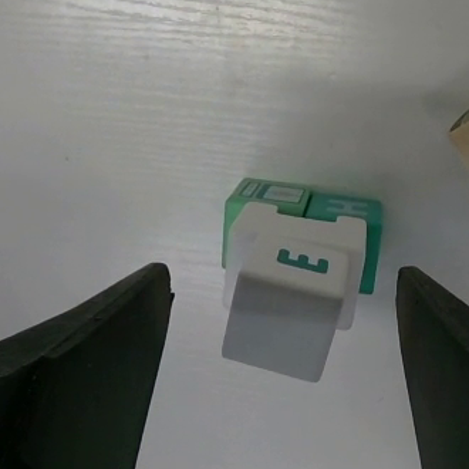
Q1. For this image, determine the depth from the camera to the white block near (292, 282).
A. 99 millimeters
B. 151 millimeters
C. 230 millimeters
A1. B

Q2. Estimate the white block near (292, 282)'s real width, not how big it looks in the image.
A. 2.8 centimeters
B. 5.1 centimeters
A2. A

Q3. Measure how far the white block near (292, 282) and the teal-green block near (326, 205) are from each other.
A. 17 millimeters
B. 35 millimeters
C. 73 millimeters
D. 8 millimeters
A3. C

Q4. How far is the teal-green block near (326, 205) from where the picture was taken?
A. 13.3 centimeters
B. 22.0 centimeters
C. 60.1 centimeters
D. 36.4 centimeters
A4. B

